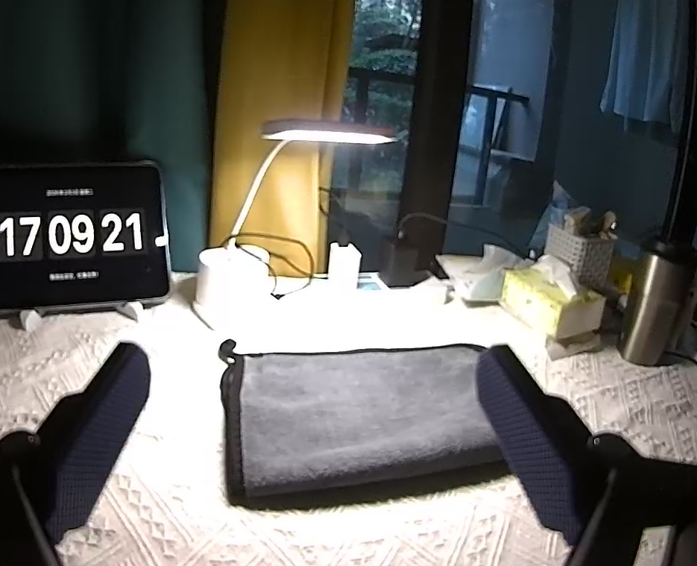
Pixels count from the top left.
Looking through the camera, the spot at [67, 375] is about 15.3 inches away.
The spot at [250, 55] is farther from the camera than the spot at [209, 498] by 7.3 inches.
Comparing the spot at [586, 165] with the spot at [241, 41], the nearer to the camera is the spot at [241, 41].
The depth of the spot at [273, 541] is 11.0 inches.
Between the spot at [209, 498] and the spot at [273, 541], the distance is 2.3 inches.
The distance separating the spot at [241, 41] and the spot at [64, 364] is roughly 16.5 inches.
The photo places the spot at [64, 364] at a depth of 15.8 inches.
The distance of the spot at [586, 165] from the spot at [67, 375] is about 93.6 inches.
